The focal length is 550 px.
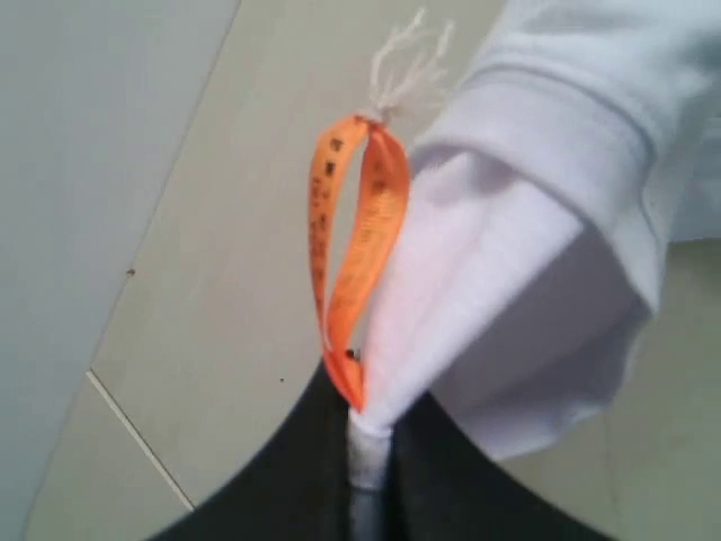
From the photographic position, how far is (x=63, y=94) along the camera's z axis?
15.60 inches

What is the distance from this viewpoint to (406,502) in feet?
0.216

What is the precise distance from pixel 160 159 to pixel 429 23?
0.877ft

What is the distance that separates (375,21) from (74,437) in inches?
20.31

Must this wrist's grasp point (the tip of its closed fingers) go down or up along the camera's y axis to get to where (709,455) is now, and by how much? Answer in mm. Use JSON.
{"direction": "down", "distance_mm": 73}

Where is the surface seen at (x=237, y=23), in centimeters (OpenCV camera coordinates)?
(-9.8, -18.1, 45.5)

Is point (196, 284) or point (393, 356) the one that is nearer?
point (393, 356)

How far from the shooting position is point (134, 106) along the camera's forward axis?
44.4 centimetres

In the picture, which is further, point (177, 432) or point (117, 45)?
point (177, 432)

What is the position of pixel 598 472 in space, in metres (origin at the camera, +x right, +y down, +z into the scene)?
(0.132, 0.124, 0.306)

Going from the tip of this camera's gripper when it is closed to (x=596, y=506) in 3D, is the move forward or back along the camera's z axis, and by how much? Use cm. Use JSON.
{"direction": "forward", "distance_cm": 18.7}

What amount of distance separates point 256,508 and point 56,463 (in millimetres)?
665

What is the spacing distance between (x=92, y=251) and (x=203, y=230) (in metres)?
0.107

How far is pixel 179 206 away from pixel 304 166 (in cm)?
14.5

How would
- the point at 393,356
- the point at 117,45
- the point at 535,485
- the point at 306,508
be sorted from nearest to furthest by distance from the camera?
the point at 306,508
the point at 393,356
the point at 535,485
the point at 117,45

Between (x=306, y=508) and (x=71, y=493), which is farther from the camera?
(x=71, y=493)

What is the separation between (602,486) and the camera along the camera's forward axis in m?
0.305

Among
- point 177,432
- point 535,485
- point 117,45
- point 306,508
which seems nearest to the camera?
point 306,508

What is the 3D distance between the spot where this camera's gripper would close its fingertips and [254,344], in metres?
0.342

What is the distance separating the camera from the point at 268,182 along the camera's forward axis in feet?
1.435

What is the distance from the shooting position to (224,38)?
463 mm

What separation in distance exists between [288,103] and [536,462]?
300 mm

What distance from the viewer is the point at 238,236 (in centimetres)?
45.6

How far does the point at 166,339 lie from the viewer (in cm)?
50.8

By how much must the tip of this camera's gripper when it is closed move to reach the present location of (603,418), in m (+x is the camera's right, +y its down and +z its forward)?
(0.132, 0.062, 0.185)

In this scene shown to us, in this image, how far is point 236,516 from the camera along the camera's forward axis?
0.063 meters

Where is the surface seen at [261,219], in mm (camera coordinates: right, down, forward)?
(-77, -21, 442)
